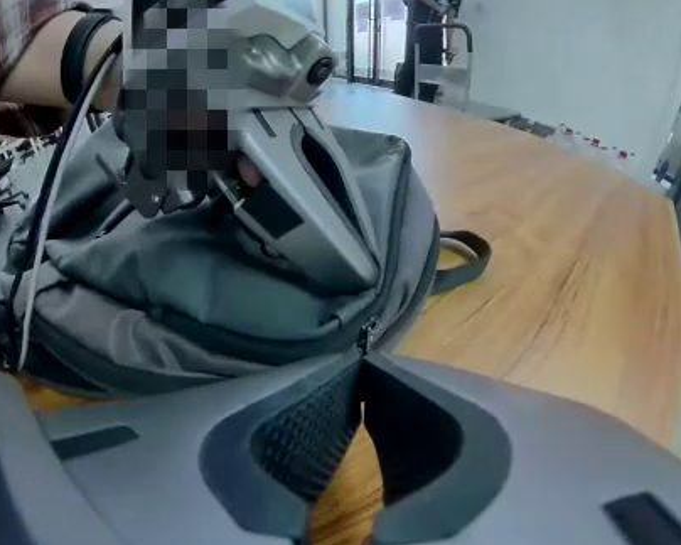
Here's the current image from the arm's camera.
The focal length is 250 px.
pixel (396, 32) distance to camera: 2.824 meters
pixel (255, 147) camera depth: 0.089 meters
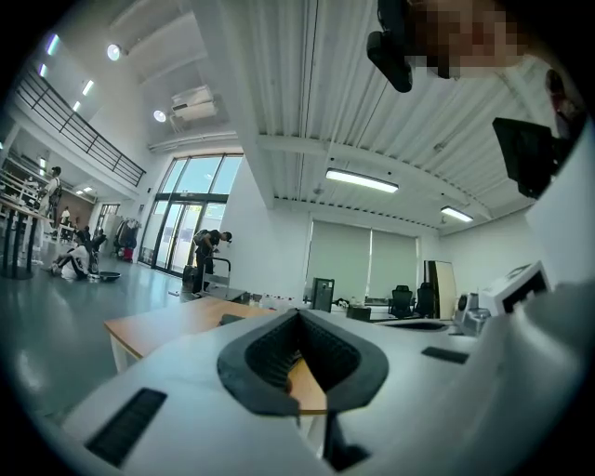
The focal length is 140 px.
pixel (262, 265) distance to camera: 3.398 meters
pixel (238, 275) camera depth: 3.317 meters
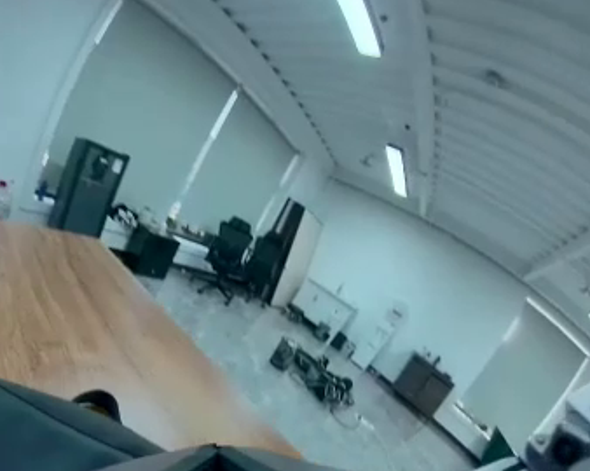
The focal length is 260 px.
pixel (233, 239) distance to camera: 3.709 meters
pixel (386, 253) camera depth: 4.820 meters
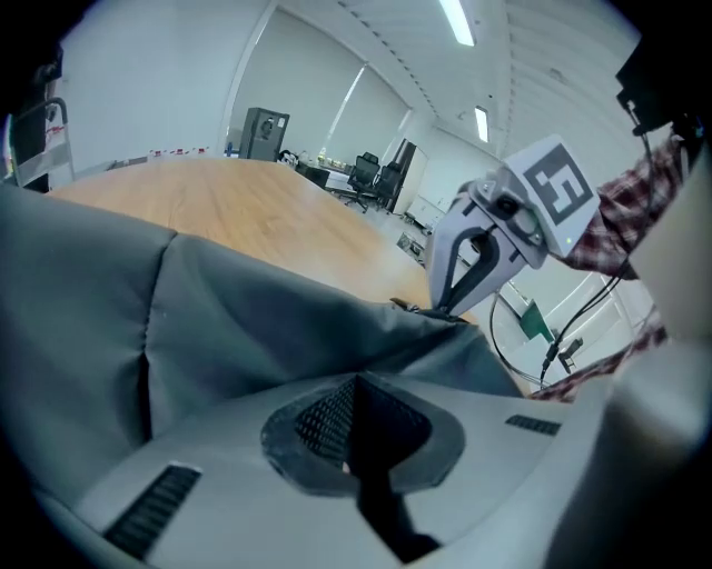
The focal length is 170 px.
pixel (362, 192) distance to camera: 3.235 meters
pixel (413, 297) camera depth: 0.264 meters
